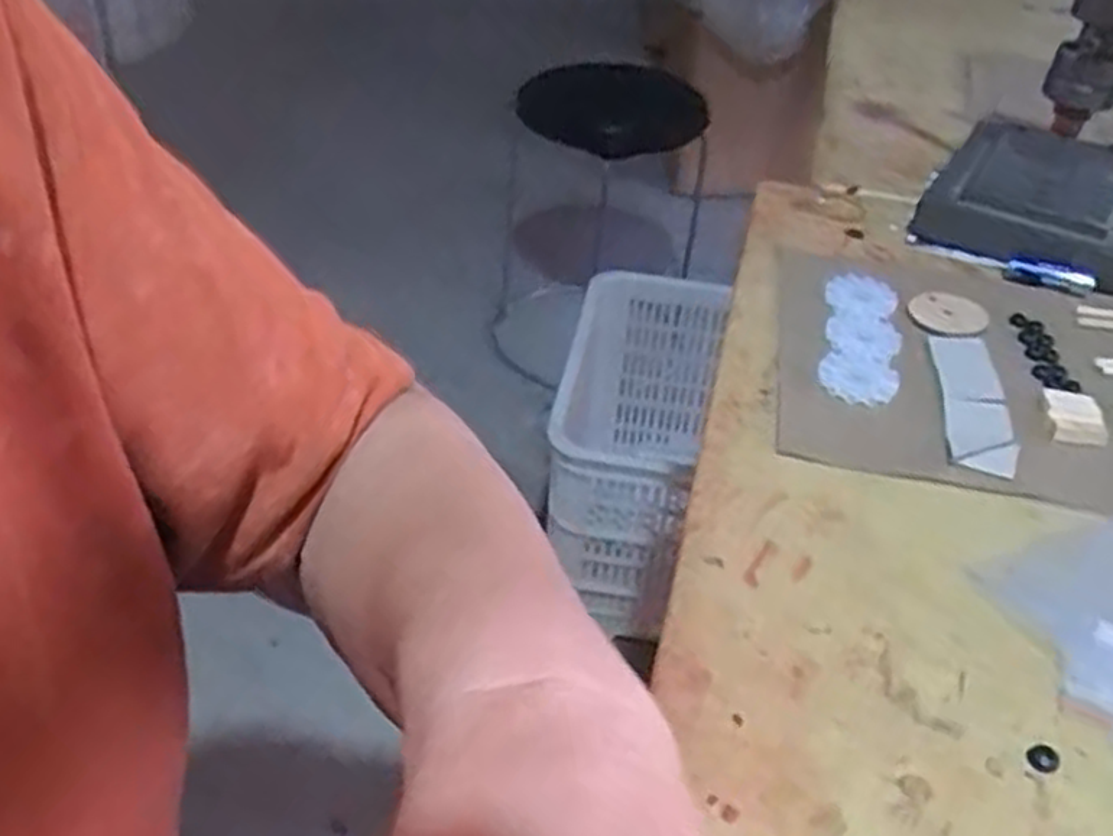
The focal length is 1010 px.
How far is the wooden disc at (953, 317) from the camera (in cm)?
56.9
